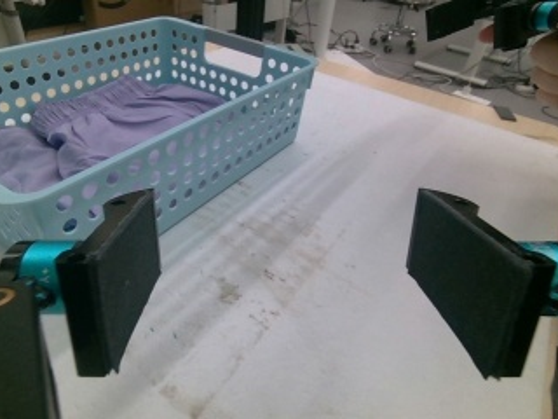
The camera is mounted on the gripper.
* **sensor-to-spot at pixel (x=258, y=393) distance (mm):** 194
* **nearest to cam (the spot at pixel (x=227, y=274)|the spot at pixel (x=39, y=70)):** spot at pixel (x=227, y=274)
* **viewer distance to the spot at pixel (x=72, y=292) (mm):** 67
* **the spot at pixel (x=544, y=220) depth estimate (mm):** 347
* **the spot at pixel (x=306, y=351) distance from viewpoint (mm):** 216
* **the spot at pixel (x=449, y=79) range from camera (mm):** 2676
